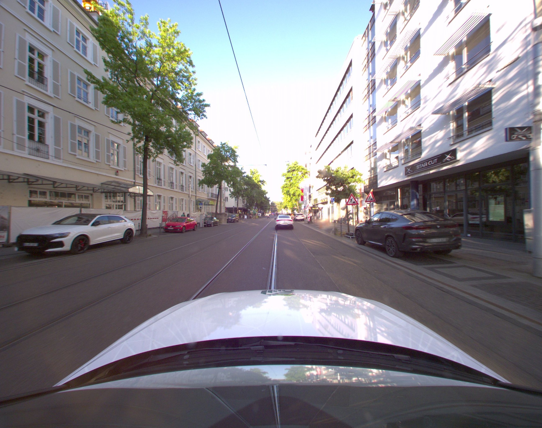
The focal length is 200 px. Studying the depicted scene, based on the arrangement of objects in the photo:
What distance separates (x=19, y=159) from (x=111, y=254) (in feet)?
29.5

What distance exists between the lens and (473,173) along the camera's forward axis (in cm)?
1068

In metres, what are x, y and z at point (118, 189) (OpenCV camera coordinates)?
(-14.07, -2.07, 18.28)

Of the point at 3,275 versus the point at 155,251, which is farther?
the point at 155,251

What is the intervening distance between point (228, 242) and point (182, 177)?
933 inches

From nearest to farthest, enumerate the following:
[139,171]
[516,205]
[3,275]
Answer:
[3,275], [516,205], [139,171]

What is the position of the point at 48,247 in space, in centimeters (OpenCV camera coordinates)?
(-886, 133, 795)

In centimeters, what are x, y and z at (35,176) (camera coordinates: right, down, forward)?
(-1361, -206, 1152)

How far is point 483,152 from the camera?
28.5 ft

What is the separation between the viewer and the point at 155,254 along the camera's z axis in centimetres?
797

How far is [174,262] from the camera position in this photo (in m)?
6.71

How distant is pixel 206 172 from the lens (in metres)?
31.8

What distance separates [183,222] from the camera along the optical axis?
19030mm

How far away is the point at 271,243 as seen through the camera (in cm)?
1035

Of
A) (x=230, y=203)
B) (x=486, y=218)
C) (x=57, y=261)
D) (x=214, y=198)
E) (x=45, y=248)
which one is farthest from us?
(x=230, y=203)

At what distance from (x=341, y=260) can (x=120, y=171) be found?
67.4 feet

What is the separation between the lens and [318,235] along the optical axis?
48.2 feet

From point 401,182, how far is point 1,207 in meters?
23.4

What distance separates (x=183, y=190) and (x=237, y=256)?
26.6 metres

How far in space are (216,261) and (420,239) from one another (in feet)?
21.7

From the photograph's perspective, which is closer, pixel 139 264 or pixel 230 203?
pixel 139 264

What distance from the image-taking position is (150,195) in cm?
1900

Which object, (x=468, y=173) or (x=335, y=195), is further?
(x=335, y=195)
